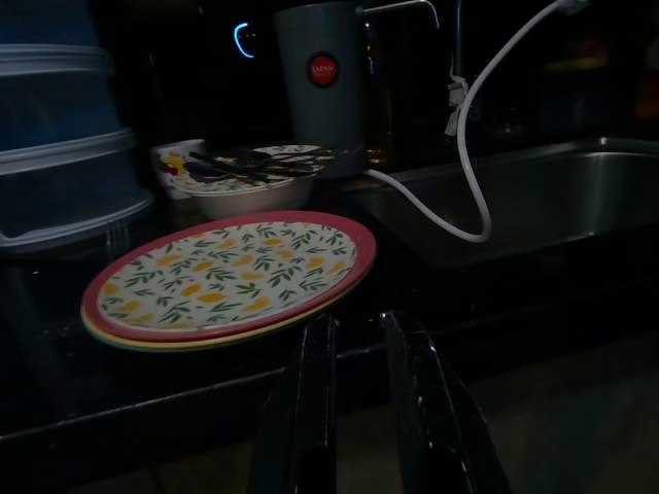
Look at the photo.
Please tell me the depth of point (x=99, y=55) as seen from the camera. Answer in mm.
510 mm.

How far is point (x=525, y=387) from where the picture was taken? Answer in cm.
30.0 cm.

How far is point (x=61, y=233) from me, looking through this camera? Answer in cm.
49.0 cm.

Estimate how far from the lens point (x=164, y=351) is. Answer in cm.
22.0 cm.

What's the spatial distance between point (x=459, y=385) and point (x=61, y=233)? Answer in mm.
540 mm.

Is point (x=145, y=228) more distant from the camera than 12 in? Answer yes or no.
Yes.

